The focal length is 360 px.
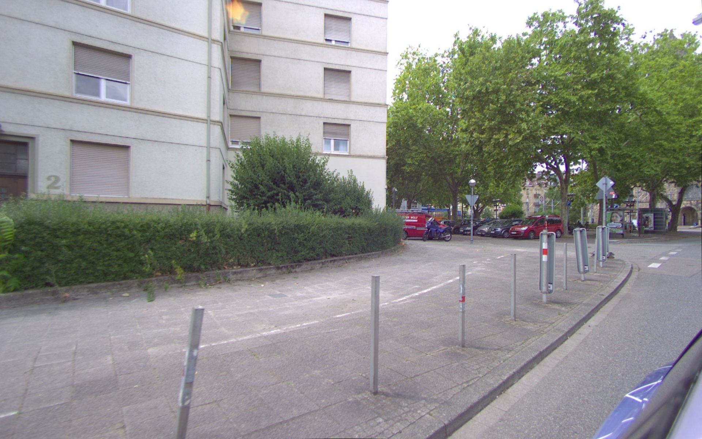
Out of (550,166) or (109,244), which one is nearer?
(109,244)

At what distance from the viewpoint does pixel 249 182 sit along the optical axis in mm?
10878

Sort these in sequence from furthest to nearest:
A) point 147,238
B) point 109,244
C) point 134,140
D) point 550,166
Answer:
point 550,166 → point 134,140 → point 147,238 → point 109,244

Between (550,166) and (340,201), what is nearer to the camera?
(340,201)

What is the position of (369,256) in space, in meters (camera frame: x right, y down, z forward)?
(0.73, 1.25, 11.49)

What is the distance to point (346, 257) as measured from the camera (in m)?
10.5

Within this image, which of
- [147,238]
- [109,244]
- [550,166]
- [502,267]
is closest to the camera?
[109,244]

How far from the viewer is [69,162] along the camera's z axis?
11.4 meters

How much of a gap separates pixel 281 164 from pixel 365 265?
3.84 m

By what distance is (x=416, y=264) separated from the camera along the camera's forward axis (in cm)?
1017

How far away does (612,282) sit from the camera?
7937 millimetres

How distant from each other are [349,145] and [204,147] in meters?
9.34

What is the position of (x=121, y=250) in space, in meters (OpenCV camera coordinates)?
(-3.81, 0.58, 6.16)

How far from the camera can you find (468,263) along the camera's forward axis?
35.5 ft

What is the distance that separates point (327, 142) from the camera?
21.2 meters

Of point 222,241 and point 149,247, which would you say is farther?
point 222,241

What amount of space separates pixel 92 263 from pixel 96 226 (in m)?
0.59

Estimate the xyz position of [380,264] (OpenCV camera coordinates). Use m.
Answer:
(0.92, 1.30, 9.94)

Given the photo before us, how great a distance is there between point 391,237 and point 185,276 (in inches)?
327

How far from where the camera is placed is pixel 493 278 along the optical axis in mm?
8256

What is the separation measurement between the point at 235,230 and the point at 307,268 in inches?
84.8

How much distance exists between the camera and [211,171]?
1388 cm

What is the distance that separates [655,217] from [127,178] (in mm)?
47993
